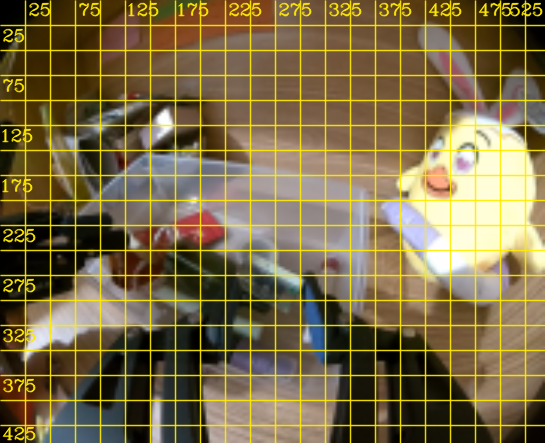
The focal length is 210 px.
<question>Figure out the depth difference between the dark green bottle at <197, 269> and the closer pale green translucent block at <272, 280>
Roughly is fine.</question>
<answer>2 in.</answer>
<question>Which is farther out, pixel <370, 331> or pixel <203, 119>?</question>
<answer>Pixel <203, 119>.</answer>
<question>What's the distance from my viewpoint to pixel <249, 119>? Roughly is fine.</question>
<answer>11 in.</answer>
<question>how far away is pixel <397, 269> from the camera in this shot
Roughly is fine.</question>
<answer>8 in.</answer>
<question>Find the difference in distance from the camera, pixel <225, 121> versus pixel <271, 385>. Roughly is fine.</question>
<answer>6 in.</answer>
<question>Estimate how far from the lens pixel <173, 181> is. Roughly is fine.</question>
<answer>9 in.</answer>
